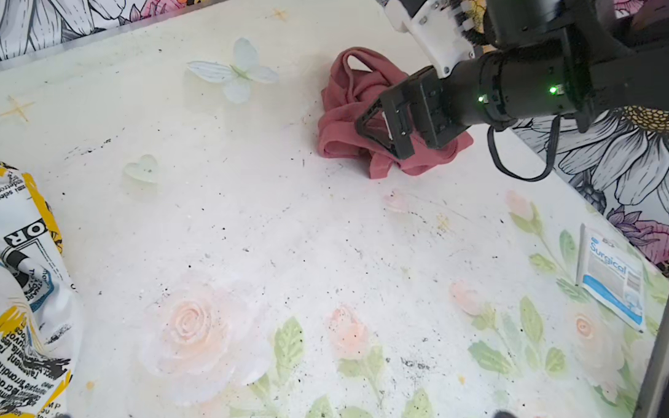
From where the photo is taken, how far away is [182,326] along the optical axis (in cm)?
35.5

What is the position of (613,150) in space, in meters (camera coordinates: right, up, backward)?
(0.427, 0.086, -0.697)

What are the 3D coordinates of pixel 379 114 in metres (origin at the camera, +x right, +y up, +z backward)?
(0.045, 0.096, -0.456)

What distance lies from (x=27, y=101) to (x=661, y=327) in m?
0.815

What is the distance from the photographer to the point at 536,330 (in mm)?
511

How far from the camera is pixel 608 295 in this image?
58.5 cm

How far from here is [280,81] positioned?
0.548 m

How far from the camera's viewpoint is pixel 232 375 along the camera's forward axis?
0.353 metres

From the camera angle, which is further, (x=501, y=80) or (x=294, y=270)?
(x=294, y=270)

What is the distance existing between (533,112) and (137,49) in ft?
1.422

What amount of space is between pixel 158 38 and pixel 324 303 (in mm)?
369

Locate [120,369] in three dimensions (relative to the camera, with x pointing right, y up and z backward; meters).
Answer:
(-0.175, -0.122, -0.320)

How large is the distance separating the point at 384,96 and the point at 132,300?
0.290 m

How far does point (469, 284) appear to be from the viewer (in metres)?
0.504

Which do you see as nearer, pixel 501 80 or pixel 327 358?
pixel 501 80

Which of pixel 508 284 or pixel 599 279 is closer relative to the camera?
pixel 508 284

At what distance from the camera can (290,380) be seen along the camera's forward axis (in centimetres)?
37.0

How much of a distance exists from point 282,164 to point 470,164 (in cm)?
28.4

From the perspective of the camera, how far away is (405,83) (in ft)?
1.312

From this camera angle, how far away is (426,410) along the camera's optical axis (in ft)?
1.343

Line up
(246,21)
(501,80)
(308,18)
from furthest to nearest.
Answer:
1. (308,18)
2. (246,21)
3. (501,80)

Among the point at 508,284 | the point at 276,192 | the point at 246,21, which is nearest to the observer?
the point at 276,192

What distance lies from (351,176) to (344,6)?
326mm
